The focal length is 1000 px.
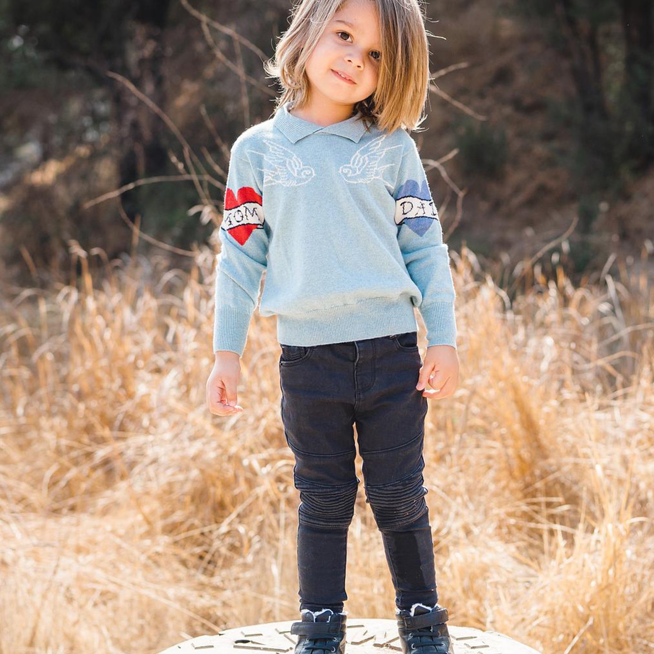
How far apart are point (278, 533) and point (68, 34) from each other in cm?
737

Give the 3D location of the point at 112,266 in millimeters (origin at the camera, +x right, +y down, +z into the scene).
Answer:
(-1658, -467, 7760)

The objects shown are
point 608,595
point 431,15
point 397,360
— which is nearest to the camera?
point 397,360

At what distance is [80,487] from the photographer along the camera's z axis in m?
4.17

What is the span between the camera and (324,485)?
2027 millimetres

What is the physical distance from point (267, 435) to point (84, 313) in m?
2.42

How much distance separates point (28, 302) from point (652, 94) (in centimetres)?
529

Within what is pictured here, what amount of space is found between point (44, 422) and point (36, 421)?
25 centimetres

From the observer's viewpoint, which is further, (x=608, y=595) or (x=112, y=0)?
(x=112, y=0)

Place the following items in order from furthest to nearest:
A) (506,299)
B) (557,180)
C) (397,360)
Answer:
1. (557,180)
2. (506,299)
3. (397,360)

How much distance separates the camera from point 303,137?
2080 mm

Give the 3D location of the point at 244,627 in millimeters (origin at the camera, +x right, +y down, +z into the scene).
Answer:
(-196, 716, 2377)

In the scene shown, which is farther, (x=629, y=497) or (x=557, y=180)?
(x=557, y=180)

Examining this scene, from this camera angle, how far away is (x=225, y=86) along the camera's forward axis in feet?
28.7

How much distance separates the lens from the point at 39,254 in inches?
352

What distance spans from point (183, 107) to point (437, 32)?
2.72 meters

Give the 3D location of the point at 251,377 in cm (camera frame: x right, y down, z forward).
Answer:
(-28, 19, 368)

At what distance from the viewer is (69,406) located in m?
4.44

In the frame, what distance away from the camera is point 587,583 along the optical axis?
9.16 feet

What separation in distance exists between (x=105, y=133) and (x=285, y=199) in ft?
27.4

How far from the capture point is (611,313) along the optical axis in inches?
201

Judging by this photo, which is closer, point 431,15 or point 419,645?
point 419,645

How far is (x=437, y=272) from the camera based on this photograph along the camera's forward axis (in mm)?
2091
